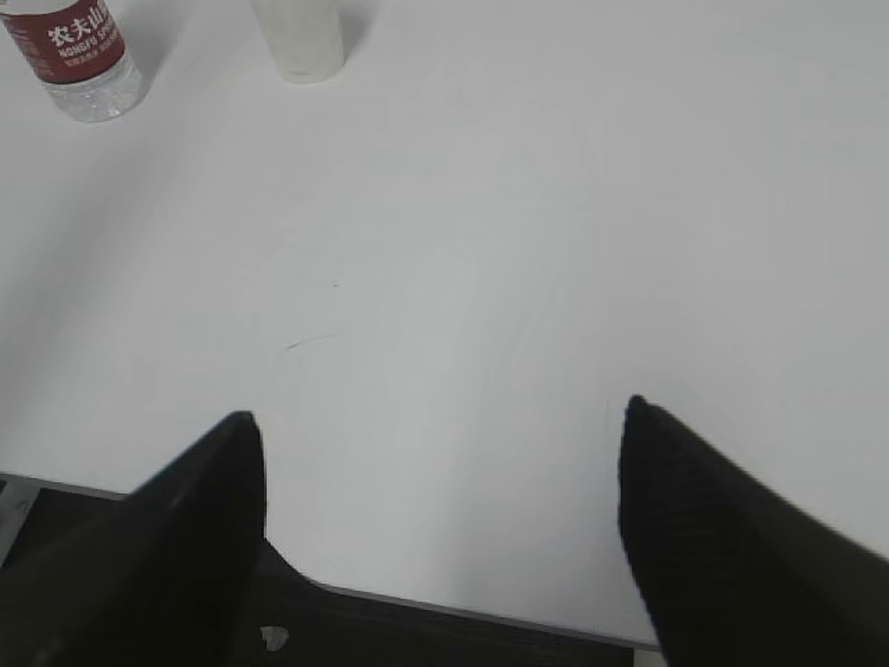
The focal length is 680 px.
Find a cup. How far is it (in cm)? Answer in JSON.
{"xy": [299, 39], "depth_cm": 48.0}
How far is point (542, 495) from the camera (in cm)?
33.6
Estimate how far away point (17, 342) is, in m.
0.402
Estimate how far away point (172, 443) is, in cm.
36.1
